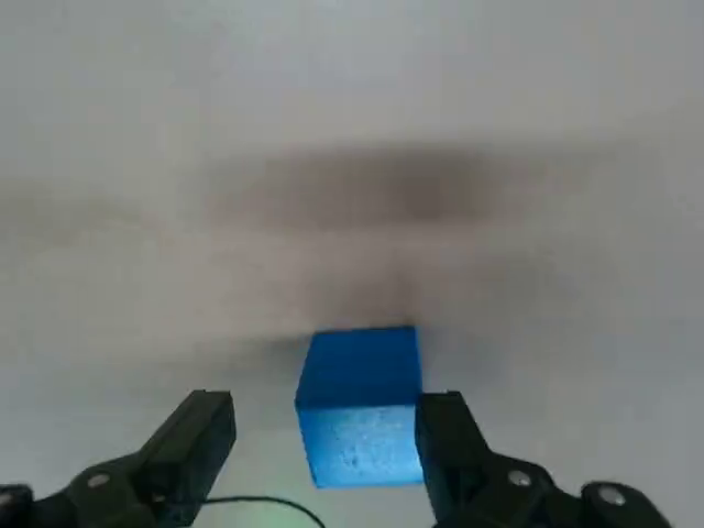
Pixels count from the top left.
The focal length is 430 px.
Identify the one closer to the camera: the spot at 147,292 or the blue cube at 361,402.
the blue cube at 361,402

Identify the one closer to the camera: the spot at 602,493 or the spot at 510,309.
the spot at 602,493

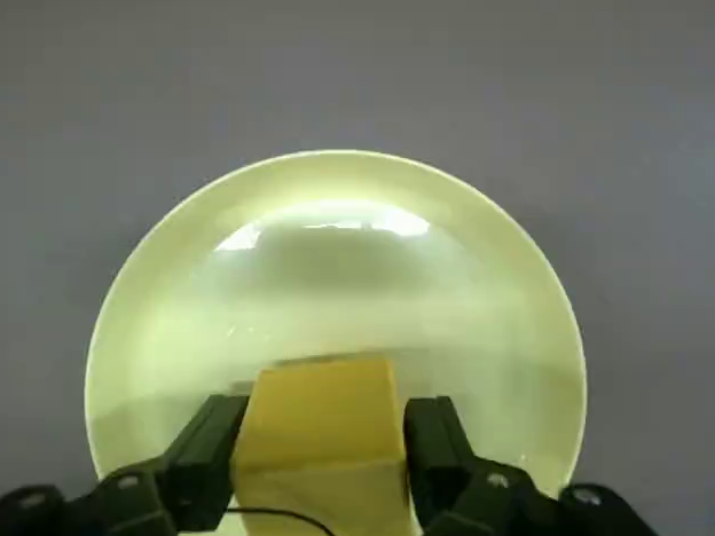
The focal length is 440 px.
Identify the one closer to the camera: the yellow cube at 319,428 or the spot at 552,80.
the yellow cube at 319,428

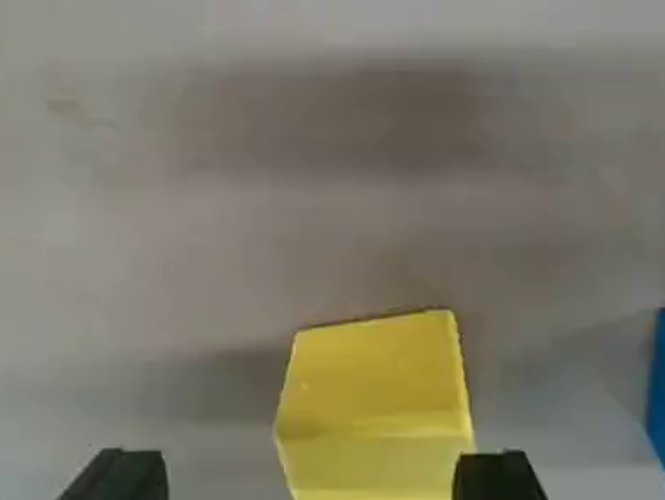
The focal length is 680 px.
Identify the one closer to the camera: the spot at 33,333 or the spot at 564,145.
the spot at 564,145

